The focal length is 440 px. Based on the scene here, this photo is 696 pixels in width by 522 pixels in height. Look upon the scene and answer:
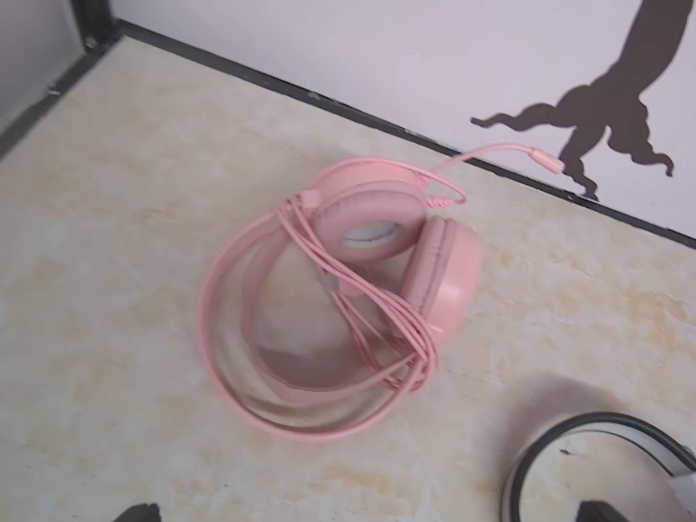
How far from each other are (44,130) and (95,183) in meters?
0.08

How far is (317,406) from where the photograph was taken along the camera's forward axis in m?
0.34

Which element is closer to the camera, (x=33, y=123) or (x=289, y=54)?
(x=33, y=123)

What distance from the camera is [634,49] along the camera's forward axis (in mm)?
447

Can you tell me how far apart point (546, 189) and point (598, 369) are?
0.24m

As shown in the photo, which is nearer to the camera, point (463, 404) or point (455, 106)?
point (463, 404)

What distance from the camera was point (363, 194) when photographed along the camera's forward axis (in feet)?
1.09

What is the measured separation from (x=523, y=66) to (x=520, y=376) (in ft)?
1.03

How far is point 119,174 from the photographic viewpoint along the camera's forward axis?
0.42 meters

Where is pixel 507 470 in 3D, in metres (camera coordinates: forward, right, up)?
(0.338, 0.128, -0.156)

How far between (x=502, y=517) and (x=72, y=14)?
2.103 ft

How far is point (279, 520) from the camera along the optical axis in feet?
0.95

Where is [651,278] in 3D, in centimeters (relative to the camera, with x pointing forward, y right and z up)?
(48.7, 34.8, -2.0)

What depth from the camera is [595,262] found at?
0.48 meters

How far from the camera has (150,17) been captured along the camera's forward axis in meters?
0.54

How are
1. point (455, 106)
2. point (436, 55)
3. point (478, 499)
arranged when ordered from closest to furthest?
point (478, 499) < point (436, 55) < point (455, 106)

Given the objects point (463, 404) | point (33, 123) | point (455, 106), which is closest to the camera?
point (463, 404)

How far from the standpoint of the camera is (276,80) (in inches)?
21.99

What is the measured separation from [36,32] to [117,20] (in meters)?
0.10

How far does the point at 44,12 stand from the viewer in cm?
48.6

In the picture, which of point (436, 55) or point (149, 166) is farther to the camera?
point (436, 55)

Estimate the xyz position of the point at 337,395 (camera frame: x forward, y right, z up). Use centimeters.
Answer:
(31.0, -0.6, -9.0)

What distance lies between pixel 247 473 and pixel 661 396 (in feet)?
1.26
